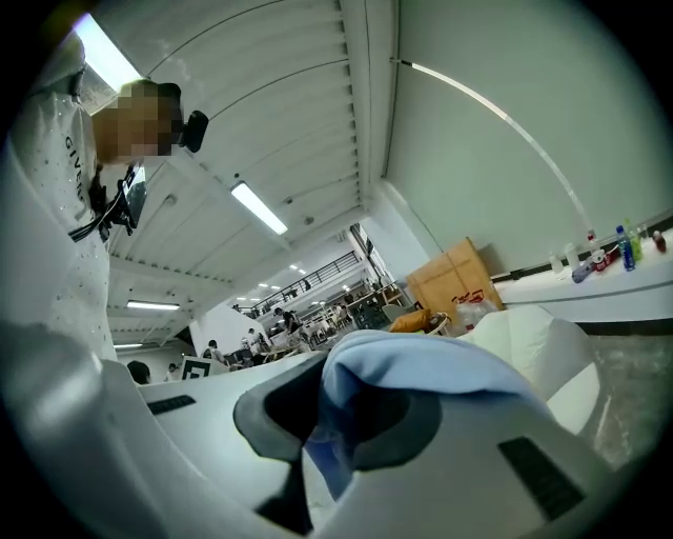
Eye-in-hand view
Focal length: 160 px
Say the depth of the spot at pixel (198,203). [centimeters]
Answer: 167 cm
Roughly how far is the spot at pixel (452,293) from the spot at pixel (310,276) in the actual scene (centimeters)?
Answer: 460 cm
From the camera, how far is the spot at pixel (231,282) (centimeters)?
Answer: 399 cm
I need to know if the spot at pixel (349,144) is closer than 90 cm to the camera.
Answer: no
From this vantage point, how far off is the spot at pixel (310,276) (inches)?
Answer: 226 in
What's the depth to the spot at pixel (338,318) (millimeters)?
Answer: 5130 mm
